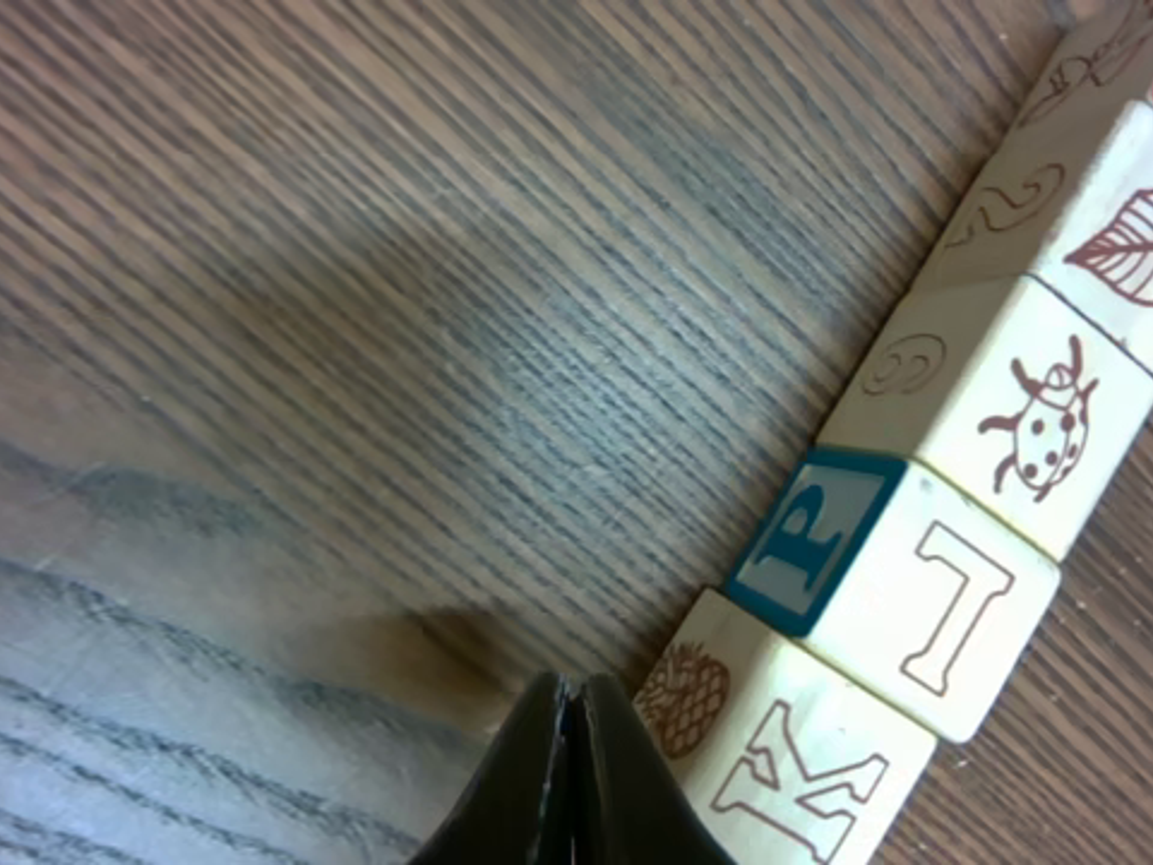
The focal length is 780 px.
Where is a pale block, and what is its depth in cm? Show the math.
Location: (995, 392)
Edge pixels: (950, 482), (1057, 298)
Size in pixels = sqrt((1057 - 950)**2 + (482 - 298)**2) = 213 px
True size ~ 3.0 cm
Distance from the camera = focal length * true size / size in pixels = 780 * 3.0 / 213 = 11.0 cm
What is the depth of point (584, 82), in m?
0.123
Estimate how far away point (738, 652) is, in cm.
10.9
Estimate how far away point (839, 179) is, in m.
0.132
